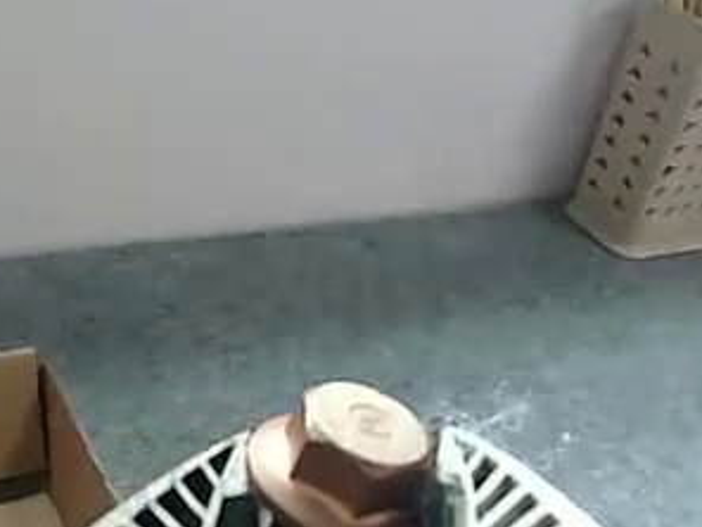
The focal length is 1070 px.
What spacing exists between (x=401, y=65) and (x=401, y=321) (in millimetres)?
145

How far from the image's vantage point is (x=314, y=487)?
11.4 centimetres

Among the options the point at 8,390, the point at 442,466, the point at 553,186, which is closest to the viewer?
the point at 442,466

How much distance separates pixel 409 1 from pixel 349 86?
55 mm

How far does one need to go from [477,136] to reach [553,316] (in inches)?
4.99

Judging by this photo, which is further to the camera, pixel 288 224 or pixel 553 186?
pixel 553 186

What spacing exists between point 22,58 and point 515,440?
0.292 meters

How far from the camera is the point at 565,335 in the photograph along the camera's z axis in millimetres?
602

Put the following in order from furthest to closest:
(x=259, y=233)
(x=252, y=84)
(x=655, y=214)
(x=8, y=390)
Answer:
(x=655, y=214) → (x=259, y=233) → (x=252, y=84) → (x=8, y=390)

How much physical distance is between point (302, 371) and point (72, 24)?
0.194 m

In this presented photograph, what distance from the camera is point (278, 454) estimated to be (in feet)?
0.387

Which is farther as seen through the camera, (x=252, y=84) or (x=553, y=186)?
(x=553, y=186)

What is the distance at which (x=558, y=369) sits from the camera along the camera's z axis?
0.572m

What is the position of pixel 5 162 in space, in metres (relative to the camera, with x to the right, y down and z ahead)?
(-0.166, -0.048, 0.517)

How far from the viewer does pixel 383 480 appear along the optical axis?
0.111m

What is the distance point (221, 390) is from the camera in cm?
49.5

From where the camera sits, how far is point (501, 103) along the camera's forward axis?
2.165 ft

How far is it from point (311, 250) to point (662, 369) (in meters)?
0.207

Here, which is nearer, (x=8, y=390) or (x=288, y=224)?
(x=8, y=390)

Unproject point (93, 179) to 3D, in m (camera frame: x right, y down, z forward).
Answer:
(-0.131, -0.043, 0.547)

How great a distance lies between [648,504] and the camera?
49.6cm

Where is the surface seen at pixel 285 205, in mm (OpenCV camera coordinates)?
(-38, -34, 621)

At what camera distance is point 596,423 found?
21.23 inches
